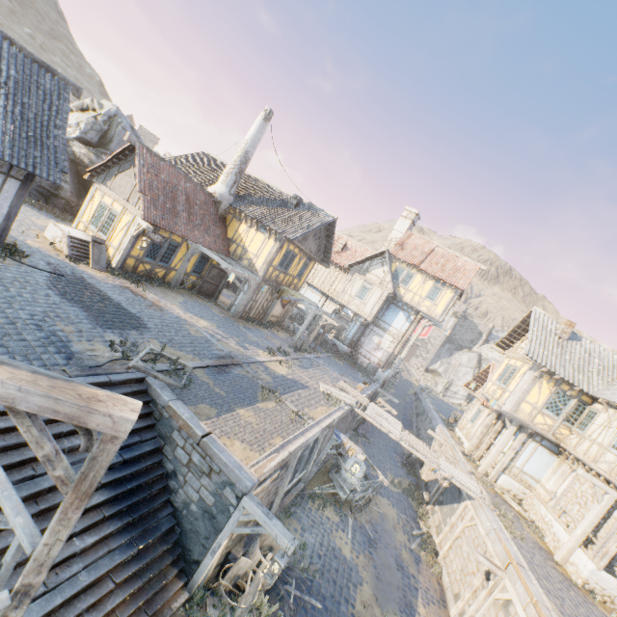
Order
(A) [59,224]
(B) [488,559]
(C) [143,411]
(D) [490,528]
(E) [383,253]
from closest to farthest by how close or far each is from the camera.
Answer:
1. (C) [143,411]
2. (B) [488,559]
3. (D) [490,528]
4. (A) [59,224]
5. (E) [383,253]

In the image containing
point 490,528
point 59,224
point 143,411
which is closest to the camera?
point 143,411

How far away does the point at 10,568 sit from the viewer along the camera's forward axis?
3076 millimetres

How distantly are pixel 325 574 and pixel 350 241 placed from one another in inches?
1064

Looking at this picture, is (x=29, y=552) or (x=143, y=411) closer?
(x=29, y=552)

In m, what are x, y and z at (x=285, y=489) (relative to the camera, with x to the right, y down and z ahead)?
(-0.82, 6.53, 11.15)

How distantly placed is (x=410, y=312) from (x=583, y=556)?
17.2 meters

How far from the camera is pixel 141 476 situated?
7.38 meters

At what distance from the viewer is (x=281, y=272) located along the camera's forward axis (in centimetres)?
2045

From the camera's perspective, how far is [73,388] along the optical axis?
2.45 metres

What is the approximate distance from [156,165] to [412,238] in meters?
21.3

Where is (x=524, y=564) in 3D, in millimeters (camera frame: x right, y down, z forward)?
(7569, 8952, 10789)

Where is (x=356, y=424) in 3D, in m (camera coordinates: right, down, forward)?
(3.53, 8.59, 22.81)

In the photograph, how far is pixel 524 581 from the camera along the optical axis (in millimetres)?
9648

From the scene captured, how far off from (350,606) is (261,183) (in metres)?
23.1

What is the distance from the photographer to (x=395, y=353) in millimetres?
26344

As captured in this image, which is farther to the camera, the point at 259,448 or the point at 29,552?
the point at 259,448

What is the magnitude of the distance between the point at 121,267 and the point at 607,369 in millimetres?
25532

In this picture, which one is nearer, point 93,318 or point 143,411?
point 143,411

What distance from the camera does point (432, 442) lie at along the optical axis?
2288 centimetres

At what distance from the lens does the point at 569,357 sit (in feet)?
54.3

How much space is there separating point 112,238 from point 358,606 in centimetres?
1742

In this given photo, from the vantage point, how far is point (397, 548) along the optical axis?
524 inches
